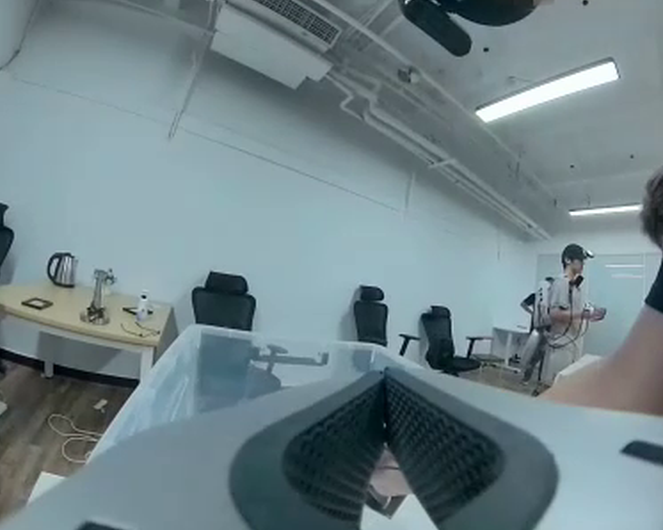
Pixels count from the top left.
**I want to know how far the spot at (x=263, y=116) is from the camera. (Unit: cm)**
Maybe 235.5 centimeters.

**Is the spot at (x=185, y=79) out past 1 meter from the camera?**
yes

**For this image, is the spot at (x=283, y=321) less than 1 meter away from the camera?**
no

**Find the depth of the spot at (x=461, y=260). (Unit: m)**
Its depth is about 3.754 meters.

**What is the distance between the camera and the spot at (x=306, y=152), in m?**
Estimated at 2.586 meters.

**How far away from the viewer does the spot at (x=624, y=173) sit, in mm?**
Somewhere near 2792 millimeters.

